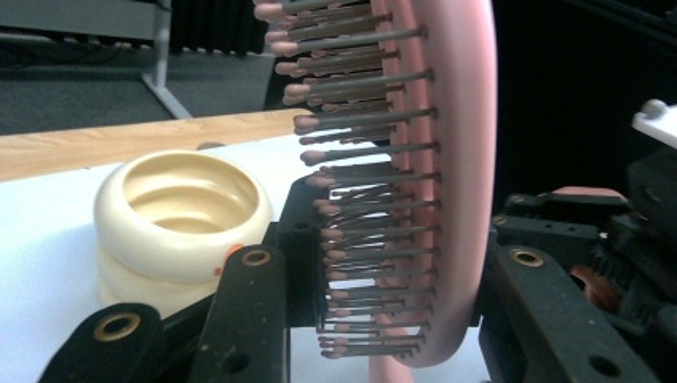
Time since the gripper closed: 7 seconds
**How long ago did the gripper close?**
7 seconds

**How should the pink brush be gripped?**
firmly, without bending the bristles

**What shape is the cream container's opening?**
round

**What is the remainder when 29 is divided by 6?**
The remainder is 5.

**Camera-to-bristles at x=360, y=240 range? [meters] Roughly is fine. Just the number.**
0.08

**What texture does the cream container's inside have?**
smooth, rounded ridges

